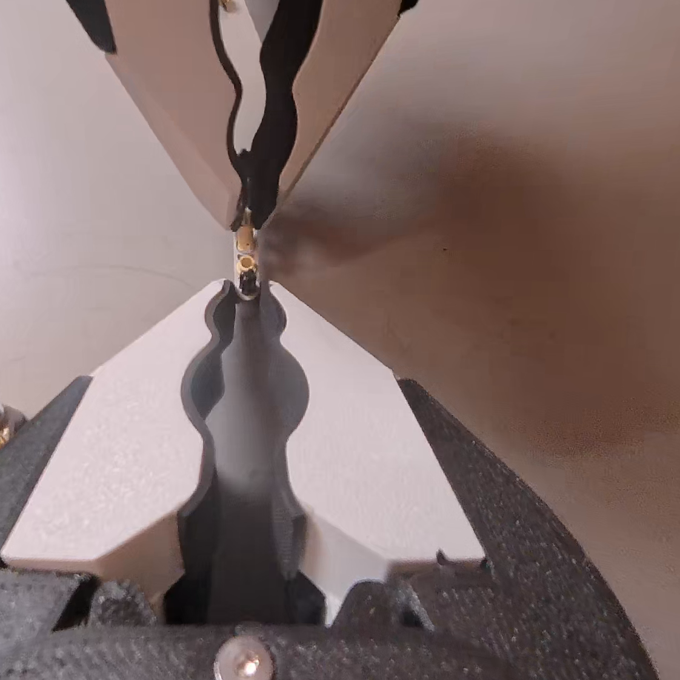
From the camera's viewpoint, is the spot at pixel <274, 487> closer in than the spot at pixel <402, 114>? yes
Depth estimate for the spot at pixel <674, 579>, please. Measure in cm. Number only. 17.0
Depth to the spot at pixel <338, 369>, please. Measure in cm. Number only. 10.0
Distance of the spot at pixel <530, 311> from the lens in cm? Number only. 18.5
Tell me the distance from the viewpoint to the spot at pixel <412, 467>. Measure in cm. Number only. 8.1
